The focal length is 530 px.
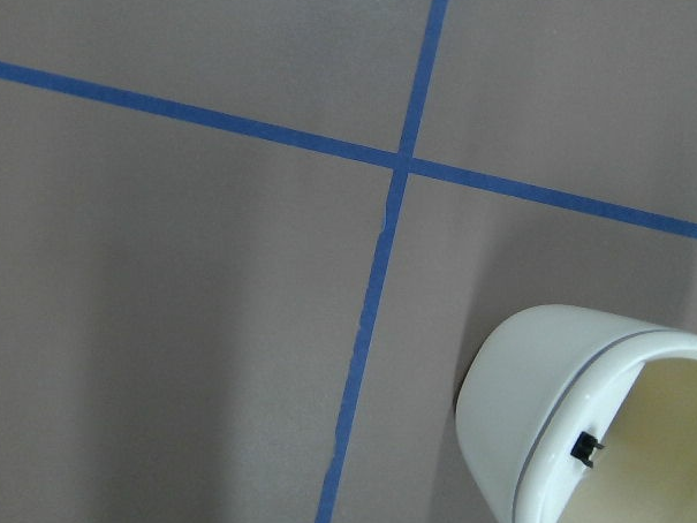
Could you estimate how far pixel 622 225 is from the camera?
1.160 ft

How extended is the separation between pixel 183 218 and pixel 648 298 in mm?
310

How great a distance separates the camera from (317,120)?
33.5cm

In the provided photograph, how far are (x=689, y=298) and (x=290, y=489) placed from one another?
297mm

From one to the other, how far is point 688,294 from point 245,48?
334 mm

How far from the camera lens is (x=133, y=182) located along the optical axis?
0.329 meters

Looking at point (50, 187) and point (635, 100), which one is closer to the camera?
point (50, 187)

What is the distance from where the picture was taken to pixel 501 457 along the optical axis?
0.823ft

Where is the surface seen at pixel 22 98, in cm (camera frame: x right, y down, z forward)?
(-19.7, -9.9, 32.2)

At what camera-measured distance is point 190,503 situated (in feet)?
1.134

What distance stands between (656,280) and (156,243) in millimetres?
329

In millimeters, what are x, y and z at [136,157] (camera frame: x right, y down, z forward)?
(-130, -64, 328)

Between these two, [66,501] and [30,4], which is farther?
[66,501]

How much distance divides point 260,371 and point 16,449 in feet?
0.523

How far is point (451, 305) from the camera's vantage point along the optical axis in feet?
1.144

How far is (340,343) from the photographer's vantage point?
1.134 ft

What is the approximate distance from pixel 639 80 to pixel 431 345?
0.222 m

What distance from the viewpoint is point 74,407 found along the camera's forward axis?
33.6 centimetres

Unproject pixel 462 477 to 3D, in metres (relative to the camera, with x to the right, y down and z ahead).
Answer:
(0.076, 0.145, 0.357)

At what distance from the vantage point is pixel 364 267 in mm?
343
